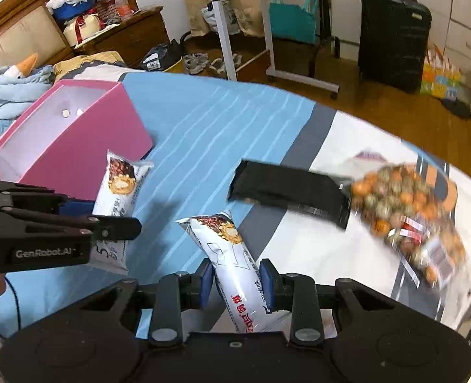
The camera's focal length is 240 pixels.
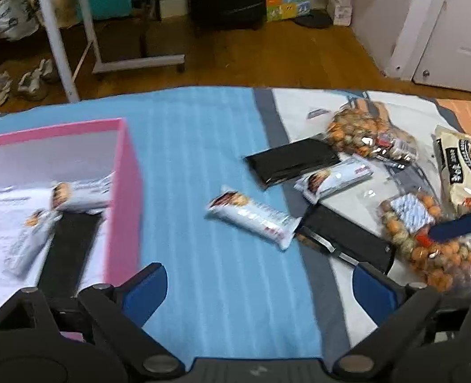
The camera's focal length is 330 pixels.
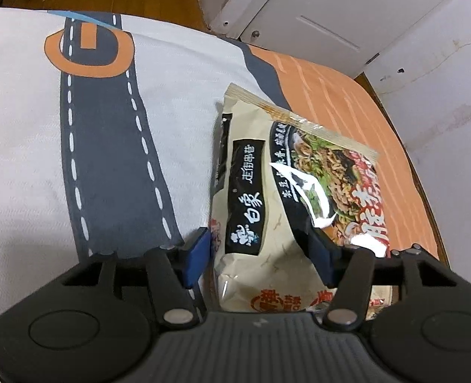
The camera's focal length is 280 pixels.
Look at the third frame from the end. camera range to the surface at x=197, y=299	9 cm.
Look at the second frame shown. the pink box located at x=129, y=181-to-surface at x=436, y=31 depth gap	74 cm.
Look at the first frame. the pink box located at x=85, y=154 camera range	24 cm.
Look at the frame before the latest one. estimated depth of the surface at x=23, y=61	129 cm.
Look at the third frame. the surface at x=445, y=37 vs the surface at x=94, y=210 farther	The surface at x=445, y=37.
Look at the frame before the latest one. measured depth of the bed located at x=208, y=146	45 cm.
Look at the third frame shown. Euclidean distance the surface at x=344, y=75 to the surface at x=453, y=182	115 cm.
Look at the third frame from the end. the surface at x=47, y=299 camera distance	21 cm.
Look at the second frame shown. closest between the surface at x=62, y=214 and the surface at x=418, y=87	The surface at x=62, y=214.
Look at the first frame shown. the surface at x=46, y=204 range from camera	15 cm.
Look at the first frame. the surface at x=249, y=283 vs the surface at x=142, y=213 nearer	The surface at x=249, y=283.
